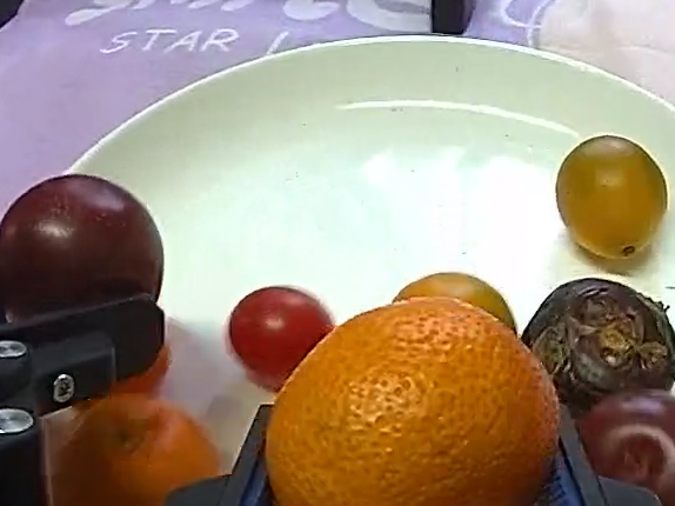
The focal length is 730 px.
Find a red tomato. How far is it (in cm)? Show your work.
Pixel: (276, 324)
Opposite edges: (242, 363), (306, 292)
Size in the image = √((306 - 242)² + (363 - 292)²) = 96 px
True size ≈ 2.7 cm
Depth = focal length × true size / size in the image = 730 × 2.7 / 96 = 20.5 cm
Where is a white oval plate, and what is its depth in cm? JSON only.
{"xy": [348, 170], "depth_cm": 27.5}
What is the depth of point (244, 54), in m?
0.343
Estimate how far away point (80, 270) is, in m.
0.145
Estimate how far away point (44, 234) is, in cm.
14.3
